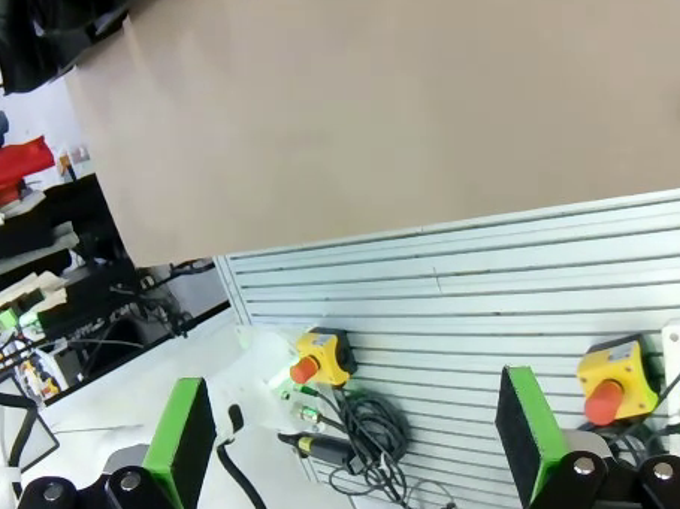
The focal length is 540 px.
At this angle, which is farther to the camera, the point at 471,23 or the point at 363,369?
the point at 363,369

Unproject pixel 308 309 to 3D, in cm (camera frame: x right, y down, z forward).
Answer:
(-5.4, 9.6, 93.9)

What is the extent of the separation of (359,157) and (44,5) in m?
0.446

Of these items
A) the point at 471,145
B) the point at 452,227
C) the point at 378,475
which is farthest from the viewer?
the point at 378,475

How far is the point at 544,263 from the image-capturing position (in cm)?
60.5

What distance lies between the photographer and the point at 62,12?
56.6cm

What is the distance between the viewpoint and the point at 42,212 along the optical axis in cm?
180.1

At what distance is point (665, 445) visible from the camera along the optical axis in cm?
54.6

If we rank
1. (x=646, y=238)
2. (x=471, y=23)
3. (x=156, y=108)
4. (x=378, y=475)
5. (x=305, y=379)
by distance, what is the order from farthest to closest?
(x=378, y=475) > (x=305, y=379) > (x=156, y=108) > (x=646, y=238) > (x=471, y=23)

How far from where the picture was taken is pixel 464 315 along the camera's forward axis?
0.717 meters

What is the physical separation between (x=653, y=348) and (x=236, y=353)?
0.858 m

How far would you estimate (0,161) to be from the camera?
5.534 ft

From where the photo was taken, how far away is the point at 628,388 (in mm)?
519

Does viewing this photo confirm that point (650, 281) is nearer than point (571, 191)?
No

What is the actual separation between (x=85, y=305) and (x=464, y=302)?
9.355 ft

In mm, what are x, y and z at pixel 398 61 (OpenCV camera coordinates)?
(52, -174, 469)

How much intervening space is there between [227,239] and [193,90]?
214mm

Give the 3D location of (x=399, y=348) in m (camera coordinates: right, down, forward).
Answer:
(0.092, 0.145, 0.827)

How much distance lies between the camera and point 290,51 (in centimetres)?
54.6

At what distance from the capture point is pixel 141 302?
10.789 ft

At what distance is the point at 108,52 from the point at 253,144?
367 mm

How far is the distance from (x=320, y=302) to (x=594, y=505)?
81.1cm

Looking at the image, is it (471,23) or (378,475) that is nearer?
(471,23)
